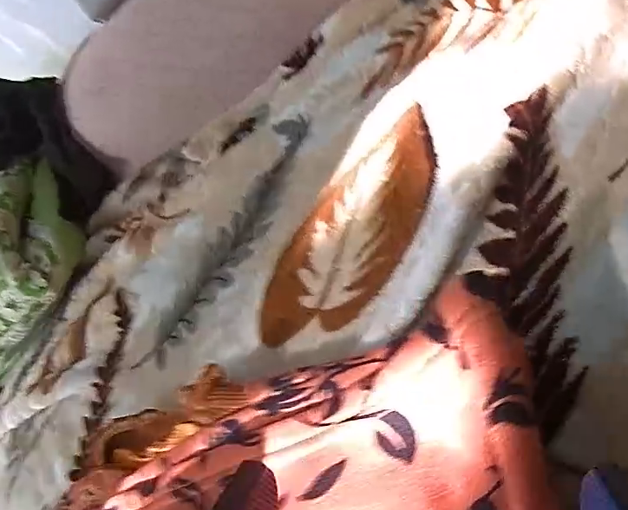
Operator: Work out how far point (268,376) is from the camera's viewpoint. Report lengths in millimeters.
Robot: I'd say 302 mm.
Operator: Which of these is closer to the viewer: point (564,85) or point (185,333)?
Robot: Point (564,85) is the nearer one.
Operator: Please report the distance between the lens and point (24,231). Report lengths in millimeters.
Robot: Its depth is about 610 mm.
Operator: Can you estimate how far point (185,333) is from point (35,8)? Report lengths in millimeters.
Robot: That's roughly 707 mm.
